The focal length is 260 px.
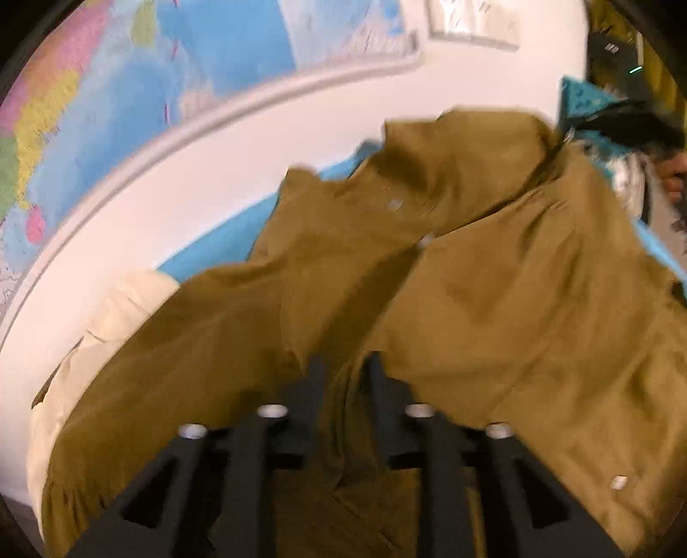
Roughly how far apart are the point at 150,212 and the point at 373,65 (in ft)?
0.91

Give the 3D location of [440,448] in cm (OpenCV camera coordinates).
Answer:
(2.6, 4.3, 5.8)

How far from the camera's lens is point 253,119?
194mm

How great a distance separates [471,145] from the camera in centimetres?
24.2

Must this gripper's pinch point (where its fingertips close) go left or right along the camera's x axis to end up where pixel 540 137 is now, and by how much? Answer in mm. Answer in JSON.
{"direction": "right", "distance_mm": 258}

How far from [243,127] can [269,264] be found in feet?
0.44

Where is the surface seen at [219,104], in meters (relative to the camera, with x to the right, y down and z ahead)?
(-0.110, -0.161, 0.165)

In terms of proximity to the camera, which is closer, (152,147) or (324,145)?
(152,147)

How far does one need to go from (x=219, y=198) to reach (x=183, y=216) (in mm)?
42

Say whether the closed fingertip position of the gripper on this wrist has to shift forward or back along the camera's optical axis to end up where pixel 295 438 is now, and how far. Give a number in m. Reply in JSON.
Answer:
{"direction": "back", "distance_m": 0.062}

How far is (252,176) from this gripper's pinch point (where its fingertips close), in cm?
20.7

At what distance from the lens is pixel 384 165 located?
26.6cm

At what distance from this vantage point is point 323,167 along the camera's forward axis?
270 millimetres

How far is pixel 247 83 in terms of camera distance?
0.16 m

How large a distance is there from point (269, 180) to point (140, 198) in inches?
5.42

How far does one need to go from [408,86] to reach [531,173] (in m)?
0.18

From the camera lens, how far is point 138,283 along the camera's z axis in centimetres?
19.4

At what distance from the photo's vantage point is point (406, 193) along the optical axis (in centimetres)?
25.9

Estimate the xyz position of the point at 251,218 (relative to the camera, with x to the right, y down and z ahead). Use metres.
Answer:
(-0.099, -0.076, 0.256)

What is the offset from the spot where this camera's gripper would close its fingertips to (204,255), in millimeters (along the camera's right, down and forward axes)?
(-150, -71, 117)

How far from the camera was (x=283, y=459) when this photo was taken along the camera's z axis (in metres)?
0.06

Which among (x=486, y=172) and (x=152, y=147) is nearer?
(x=152, y=147)

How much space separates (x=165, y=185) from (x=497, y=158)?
0.35m

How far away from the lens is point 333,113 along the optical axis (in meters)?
0.23

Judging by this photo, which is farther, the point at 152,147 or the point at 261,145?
the point at 261,145
